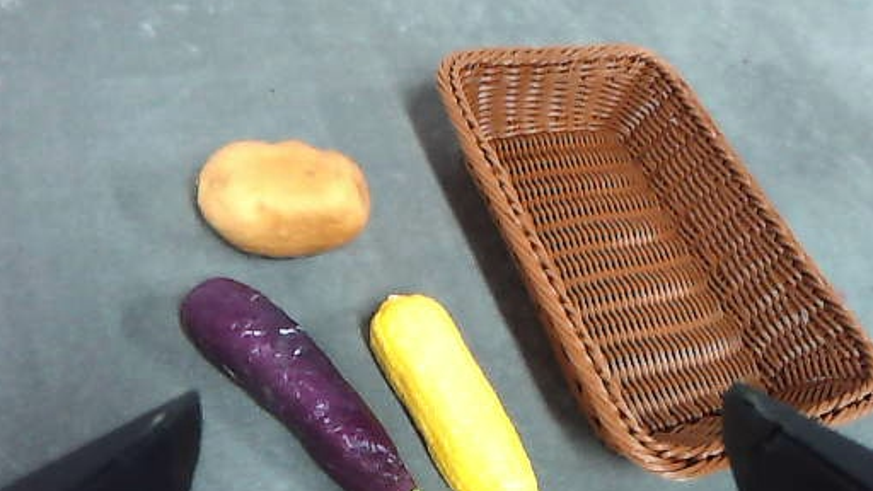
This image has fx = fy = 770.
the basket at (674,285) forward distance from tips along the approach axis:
0.353 m
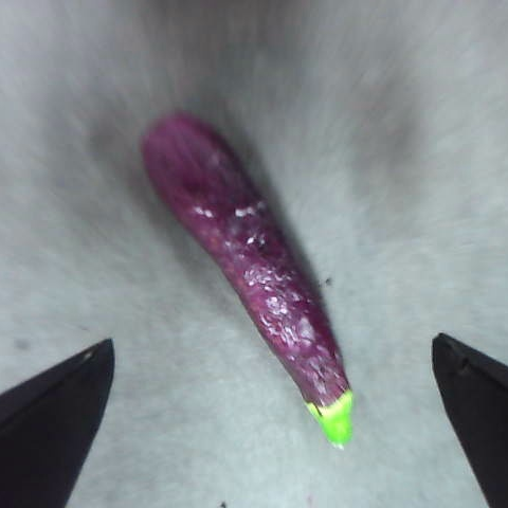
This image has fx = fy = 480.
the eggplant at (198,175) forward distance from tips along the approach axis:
0.078 m
